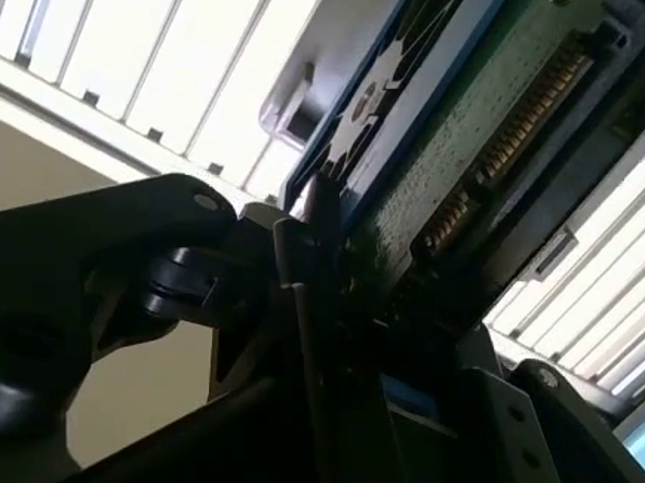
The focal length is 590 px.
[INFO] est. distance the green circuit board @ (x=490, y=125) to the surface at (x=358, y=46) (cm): 23
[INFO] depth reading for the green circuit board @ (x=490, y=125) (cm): 10
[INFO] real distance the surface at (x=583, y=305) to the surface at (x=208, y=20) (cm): 30
